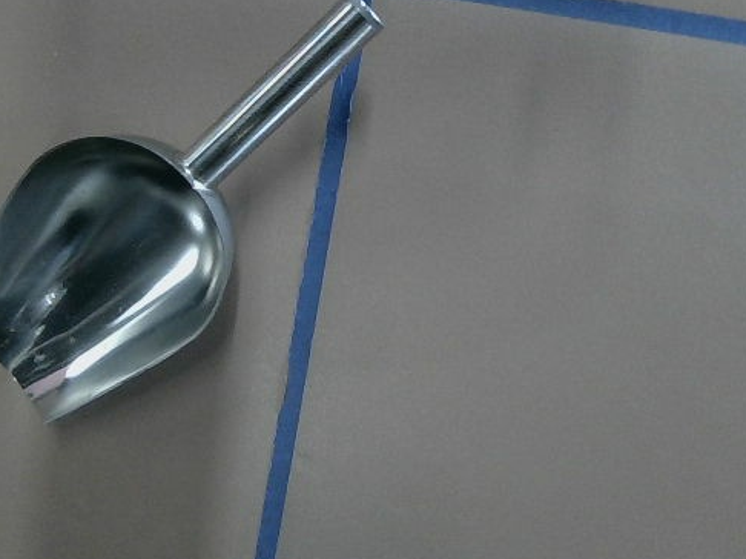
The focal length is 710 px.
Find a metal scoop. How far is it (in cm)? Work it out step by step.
Location: (100, 267)
Edges: (3, 364), (360, 0)
Size in the image = √((360 - 3)² + (364 - 0)²) = 510 px
Actual size ≈ 22.7 cm
Depth = focal length × actual size / size in the image = 710 × 22.7 / 510 = 31.6 cm
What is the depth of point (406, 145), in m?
0.332
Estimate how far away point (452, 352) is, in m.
0.340
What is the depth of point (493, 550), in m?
0.348
